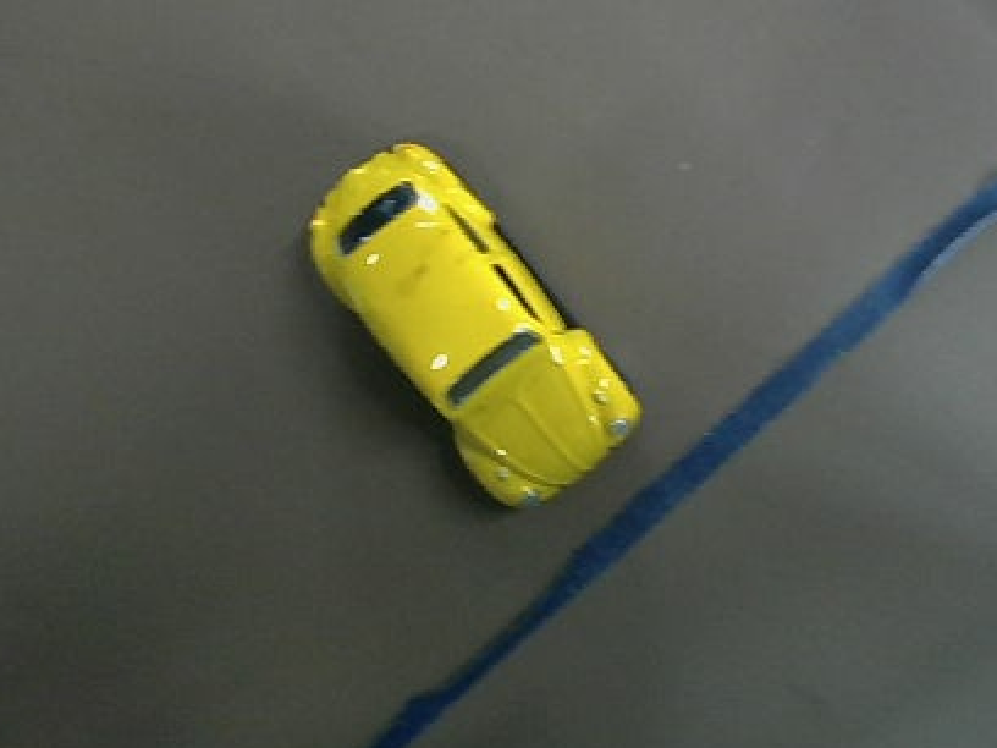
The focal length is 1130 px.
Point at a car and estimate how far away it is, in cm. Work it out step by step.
Location: (416, 255)
Edge pixels: (351, 169), (584, 473)
Size in the image = √((584 − 351)² + (473 − 169)²) = 383 px
Actual size ≈ 10.6 cm
Depth = focal length × actual size ÷ size in the image = 1130 × 10.6 ÷ 383 = 31.3 cm
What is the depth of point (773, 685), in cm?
31.6
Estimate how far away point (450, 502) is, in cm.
32.3
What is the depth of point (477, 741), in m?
0.319
